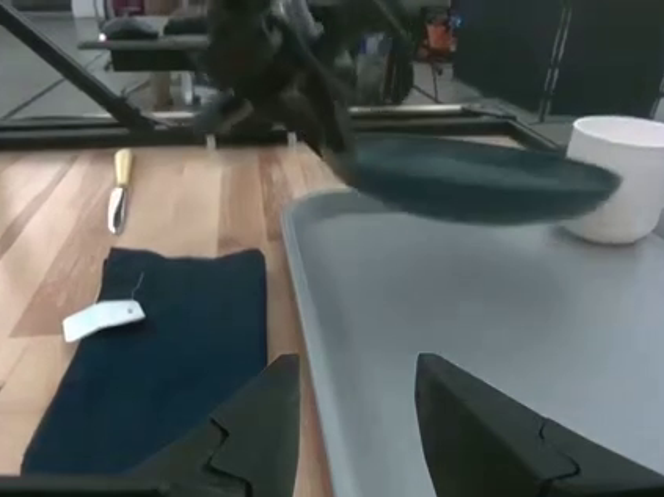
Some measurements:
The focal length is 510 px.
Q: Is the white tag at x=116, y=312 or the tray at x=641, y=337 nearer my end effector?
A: the white tag
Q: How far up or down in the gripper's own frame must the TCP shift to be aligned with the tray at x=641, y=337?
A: 4 inches down
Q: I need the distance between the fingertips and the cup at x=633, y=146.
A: 15 inches
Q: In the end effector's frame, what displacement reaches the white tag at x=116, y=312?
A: 5 inches left, 3 inches down, 8 inches forward
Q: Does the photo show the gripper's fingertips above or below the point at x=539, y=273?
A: below
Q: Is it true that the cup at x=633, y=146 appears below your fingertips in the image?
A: no
